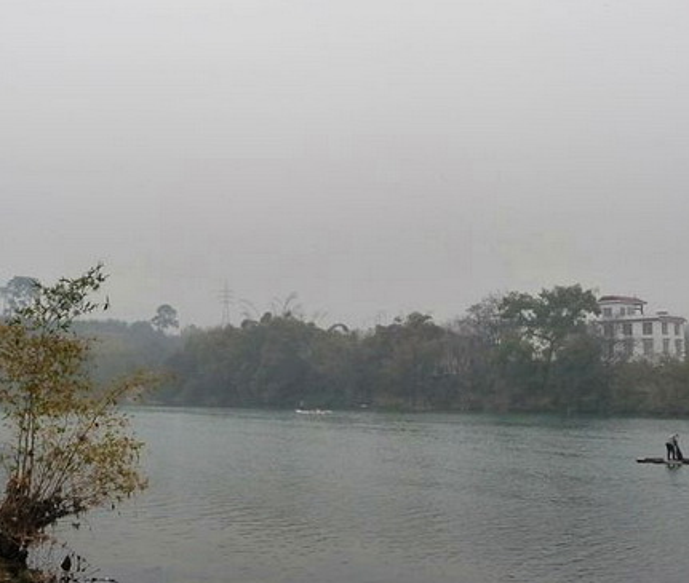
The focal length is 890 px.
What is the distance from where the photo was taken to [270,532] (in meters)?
25.2

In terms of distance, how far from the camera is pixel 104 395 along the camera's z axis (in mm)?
19096

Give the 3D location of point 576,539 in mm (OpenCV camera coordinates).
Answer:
(6326, 6792, 25277)

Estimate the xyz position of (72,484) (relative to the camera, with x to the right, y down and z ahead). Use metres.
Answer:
(-5.79, 4.11, 18.72)

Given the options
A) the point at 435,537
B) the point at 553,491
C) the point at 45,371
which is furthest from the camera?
the point at 553,491

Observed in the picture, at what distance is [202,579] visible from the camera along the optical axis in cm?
1947

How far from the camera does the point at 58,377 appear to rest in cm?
1796

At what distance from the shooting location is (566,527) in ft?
88.7

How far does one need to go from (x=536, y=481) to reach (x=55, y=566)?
22.9 m

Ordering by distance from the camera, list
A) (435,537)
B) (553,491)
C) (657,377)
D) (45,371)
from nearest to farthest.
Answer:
(45,371), (435,537), (553,491), (657,377)

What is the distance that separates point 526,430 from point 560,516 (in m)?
37.7

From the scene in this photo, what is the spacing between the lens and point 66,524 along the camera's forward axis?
25099mm

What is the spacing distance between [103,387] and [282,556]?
238 inches

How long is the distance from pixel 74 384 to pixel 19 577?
397cm

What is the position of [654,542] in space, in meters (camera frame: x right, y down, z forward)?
(8.30, 6.73, 24.90)

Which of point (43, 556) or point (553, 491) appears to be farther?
point (553, 491)

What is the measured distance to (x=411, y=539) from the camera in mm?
24754

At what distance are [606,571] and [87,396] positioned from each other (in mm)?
12555

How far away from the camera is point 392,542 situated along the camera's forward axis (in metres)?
24.2

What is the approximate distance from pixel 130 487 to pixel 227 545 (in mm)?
6216

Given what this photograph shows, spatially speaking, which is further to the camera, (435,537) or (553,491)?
(553,491)

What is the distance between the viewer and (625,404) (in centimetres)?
8200
